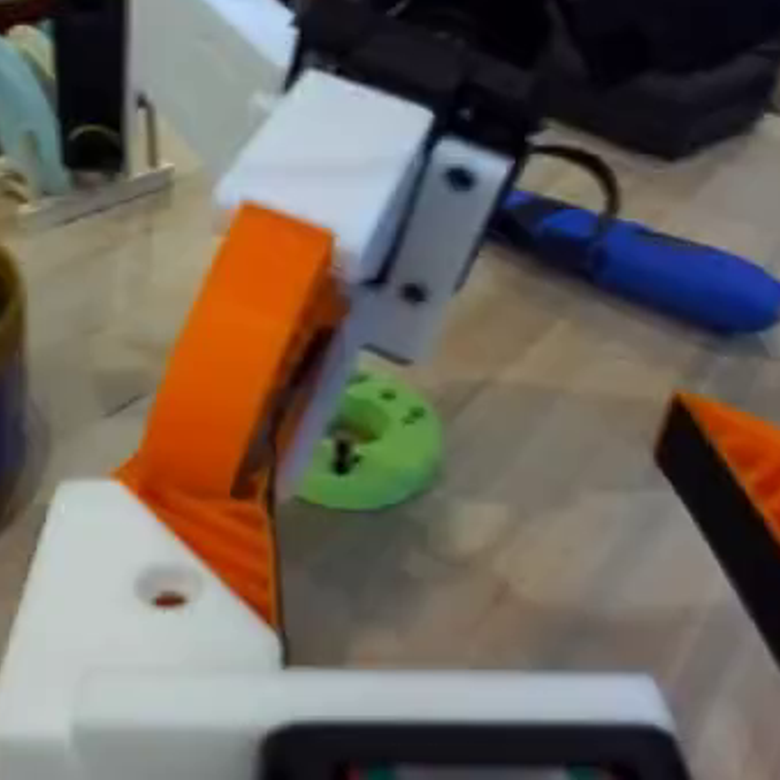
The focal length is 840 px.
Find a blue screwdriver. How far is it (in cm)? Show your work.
Position in the image: (666, 272)
Endpoints: (644, 303), (669, 237)
Size in the image = sqrt((669 - 644)**2 + (303 - 237)**2) = 71 px
Physical size ~ 4.3 cm
Depth = focal length * physical size / size in the image = 840 * 4.3 / 71 = 50.9 cm
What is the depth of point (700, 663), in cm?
33.3
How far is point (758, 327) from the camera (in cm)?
49.9
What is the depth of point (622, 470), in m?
0.420
